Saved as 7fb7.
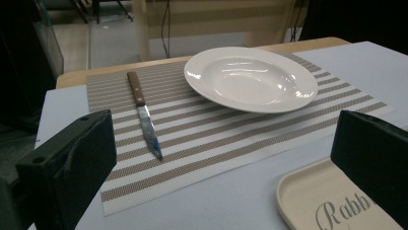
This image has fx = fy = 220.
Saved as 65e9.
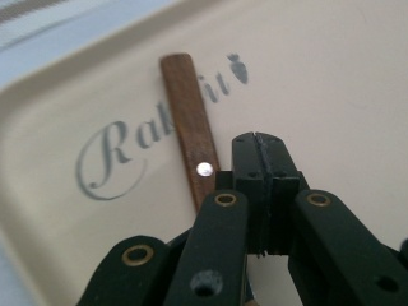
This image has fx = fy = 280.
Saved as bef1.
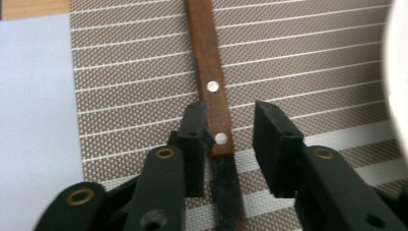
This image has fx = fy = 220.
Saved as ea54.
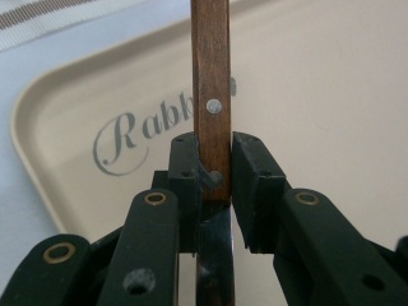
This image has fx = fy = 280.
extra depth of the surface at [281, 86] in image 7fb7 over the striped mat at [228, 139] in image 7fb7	9.1 cm
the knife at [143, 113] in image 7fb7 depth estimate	31.0 cm
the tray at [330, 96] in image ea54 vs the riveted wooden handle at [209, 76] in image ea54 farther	the tray
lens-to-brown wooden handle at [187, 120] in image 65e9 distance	12.8 cm
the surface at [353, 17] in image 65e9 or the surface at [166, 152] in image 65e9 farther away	the surface at [353, 17] in image 65e9
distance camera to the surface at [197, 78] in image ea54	9.6 cm
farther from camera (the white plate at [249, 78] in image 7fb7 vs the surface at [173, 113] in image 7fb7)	the white plate at [249, 78] in image 7fb7
